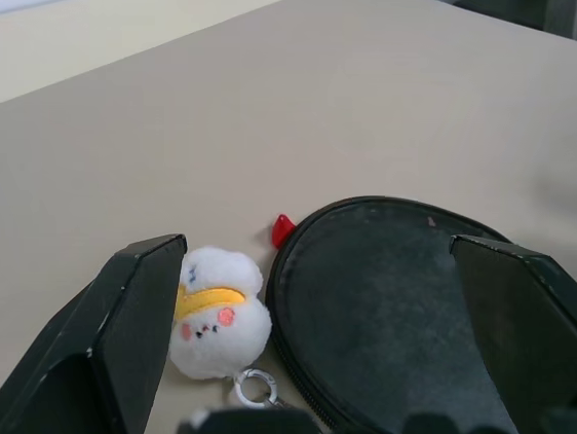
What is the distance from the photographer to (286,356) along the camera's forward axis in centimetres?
20.6

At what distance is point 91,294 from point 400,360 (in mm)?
181

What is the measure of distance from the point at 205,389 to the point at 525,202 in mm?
292

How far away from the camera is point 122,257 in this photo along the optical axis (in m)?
0.08

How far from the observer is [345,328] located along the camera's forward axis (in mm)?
221

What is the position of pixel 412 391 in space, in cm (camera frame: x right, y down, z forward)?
(6.0, 8.5, 19.6)

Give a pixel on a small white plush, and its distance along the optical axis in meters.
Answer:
(220, 314), 0.183 meters

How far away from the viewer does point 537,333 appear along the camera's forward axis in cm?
7.0

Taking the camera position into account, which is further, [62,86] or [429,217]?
[62,86]

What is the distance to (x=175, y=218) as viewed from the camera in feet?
0.92

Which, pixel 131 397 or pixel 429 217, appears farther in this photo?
pixel 429 217

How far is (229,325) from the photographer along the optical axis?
181 mm

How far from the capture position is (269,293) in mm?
232

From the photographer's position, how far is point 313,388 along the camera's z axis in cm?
19.5

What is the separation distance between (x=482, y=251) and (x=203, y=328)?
0.421ft

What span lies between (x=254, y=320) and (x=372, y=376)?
0.07 m

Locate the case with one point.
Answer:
(399, 304)

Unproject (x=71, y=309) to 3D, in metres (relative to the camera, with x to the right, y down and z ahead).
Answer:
(-0.035, 0.015, 0.065)

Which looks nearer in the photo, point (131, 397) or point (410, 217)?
point (131, 397)
